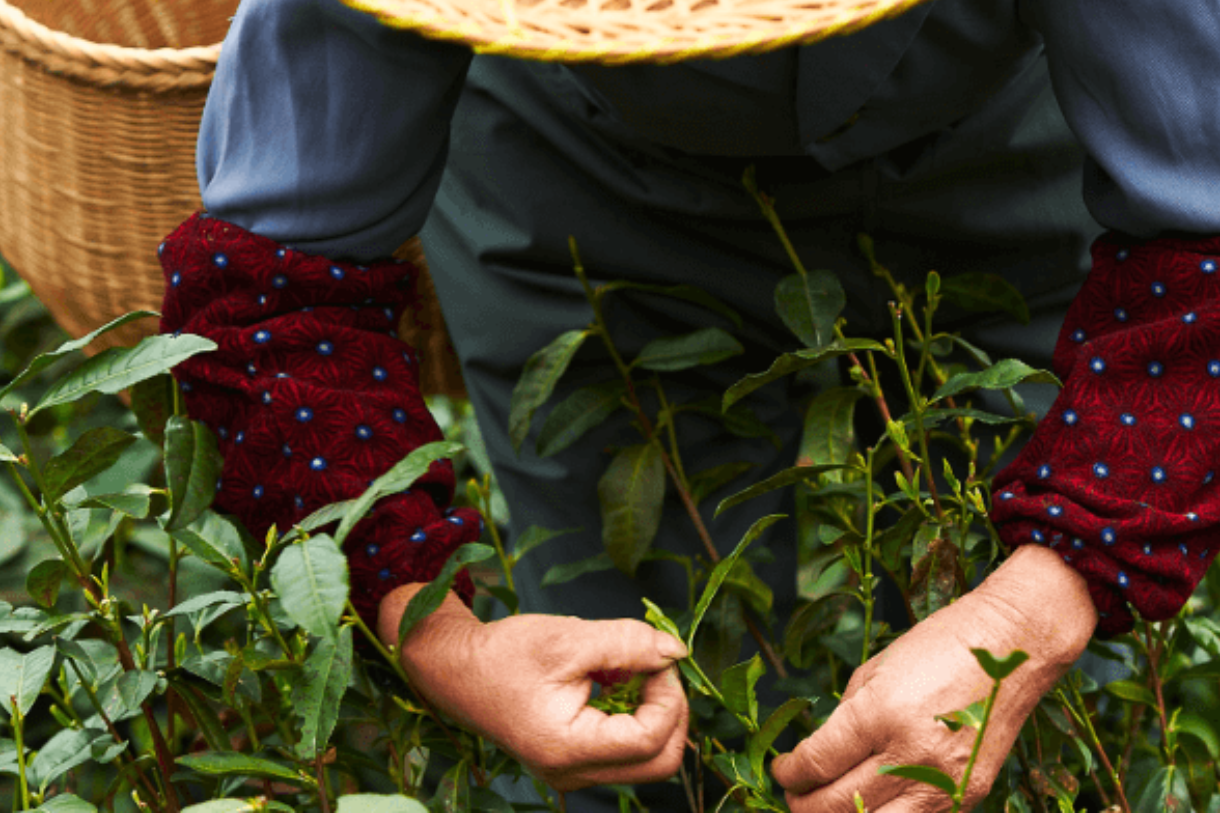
[request] distance from the tea plant stem @ (662, 453) to the red patterned sleeve cuff @ (312, 397)? No need to be exact. Say it as you would aloud.
[reply] ten inches
[request] Width of the red patterned sleeve cuff @ (312, 397) please. No need to be exact. Say it as you would aloud.
[reply] six inches
[request] What's the camera depth reading for the tea plant stem @ (662, 453)? No need to be exact. Say it as you would aloud.
[reply] fifty-four inches
[request] What would the red patterned sleeve cuff @ (312, 397) measure tip to tip? No need to be exact. Say it as you would aloud.
[reply] ten inches
[request] The green tea leaf @ (123, 368) length? No need to be exact. Say it as you would aloud.
[reply] four inches
